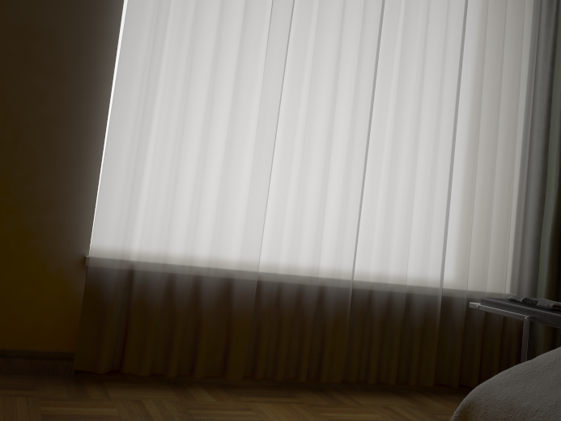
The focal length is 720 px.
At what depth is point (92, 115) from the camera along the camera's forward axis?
2868 mm

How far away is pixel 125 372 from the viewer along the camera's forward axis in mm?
2884

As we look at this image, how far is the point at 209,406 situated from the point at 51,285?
780 millimetres

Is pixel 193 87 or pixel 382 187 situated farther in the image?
pixel 382 187

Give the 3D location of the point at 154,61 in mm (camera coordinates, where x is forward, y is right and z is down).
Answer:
(2864, -517, -606)

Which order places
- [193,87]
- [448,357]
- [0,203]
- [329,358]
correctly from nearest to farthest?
[0,203], [193,87], [329,358], [448,357]

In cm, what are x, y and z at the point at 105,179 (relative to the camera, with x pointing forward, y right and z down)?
(282, -70, -12)

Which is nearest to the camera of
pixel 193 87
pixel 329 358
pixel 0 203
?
pixel 0 203

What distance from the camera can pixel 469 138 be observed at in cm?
347

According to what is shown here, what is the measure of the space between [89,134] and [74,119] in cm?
9

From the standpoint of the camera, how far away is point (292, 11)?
307 cm

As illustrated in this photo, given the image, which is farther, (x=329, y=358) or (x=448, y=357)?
(x=448, y=357)

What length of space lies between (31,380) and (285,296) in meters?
1.07

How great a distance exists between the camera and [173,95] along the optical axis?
2902mm

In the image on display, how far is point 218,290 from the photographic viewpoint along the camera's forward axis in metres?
3.02

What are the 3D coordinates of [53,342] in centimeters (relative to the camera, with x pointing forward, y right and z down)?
(286, -90, 52)

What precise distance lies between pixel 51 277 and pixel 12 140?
56 cm

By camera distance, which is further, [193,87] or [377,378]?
[377,378]

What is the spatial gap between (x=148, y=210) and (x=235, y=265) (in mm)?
449

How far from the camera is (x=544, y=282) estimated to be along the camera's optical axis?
354cm

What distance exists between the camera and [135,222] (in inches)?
114

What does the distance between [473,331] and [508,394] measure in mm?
1674

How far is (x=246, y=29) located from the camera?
2995mm
